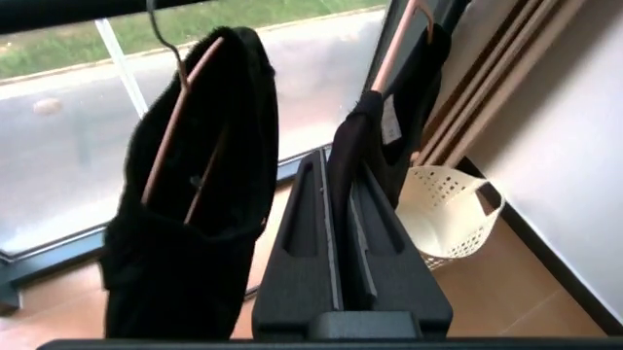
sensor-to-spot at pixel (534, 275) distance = 4.5 feet
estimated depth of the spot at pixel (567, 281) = 4.4 feet
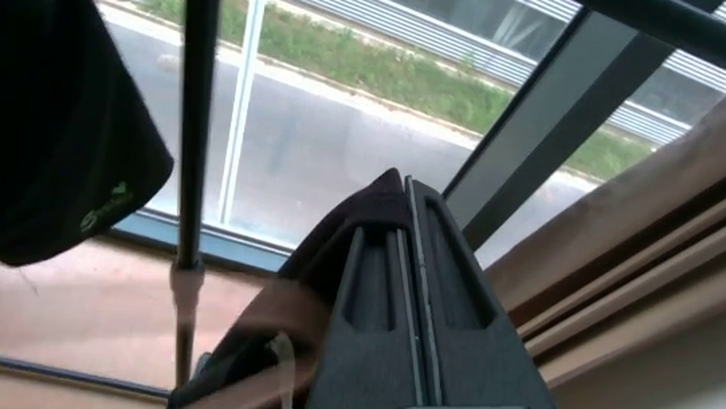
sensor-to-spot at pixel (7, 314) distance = 3.4 feet
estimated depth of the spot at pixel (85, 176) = 1.5 feet
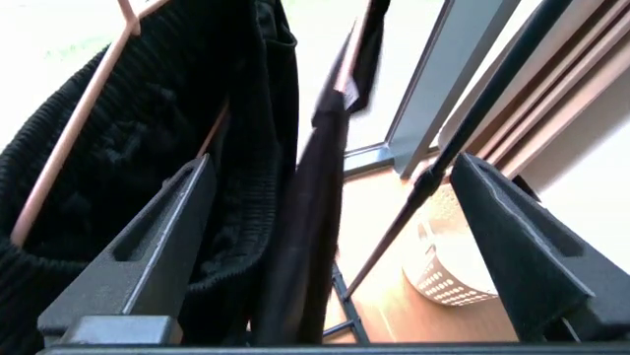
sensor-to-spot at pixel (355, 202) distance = 4.5 feet
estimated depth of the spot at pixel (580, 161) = 3.3 feet
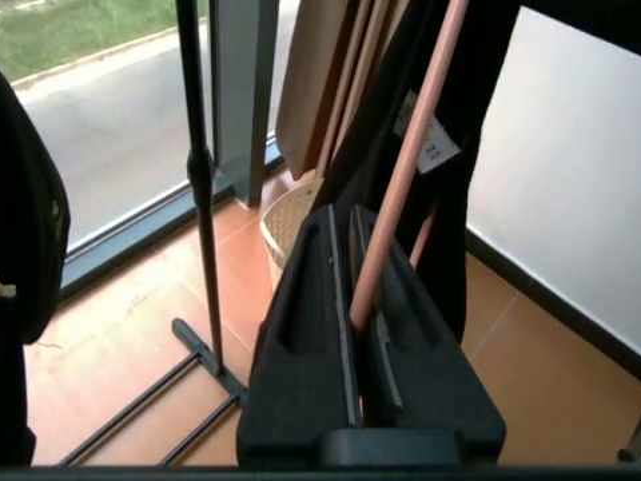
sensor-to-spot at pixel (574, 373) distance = 4.5 feet
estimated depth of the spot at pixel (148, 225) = 4.5 feet
